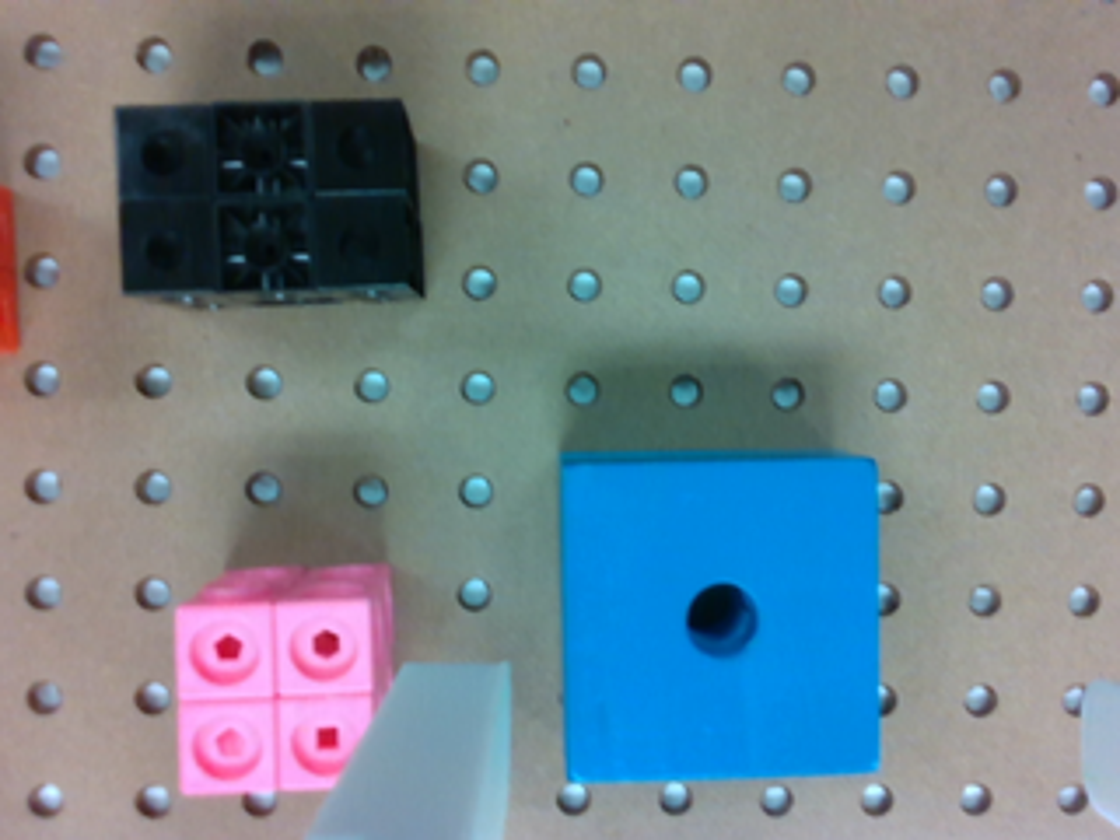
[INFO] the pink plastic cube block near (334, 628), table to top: 3.9 centimetres.
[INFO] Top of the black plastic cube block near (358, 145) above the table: 3.9 centimetres.
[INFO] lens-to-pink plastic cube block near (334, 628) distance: 22.1 centimetres.
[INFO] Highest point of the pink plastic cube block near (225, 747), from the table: 3.8 centimetres.
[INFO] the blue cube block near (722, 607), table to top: 3.2 centimetres.
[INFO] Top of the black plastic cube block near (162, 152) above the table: 3.8 centimetres.
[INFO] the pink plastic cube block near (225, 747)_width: 1.9 centimetres.
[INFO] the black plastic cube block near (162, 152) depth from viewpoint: 21.8 centimetres.
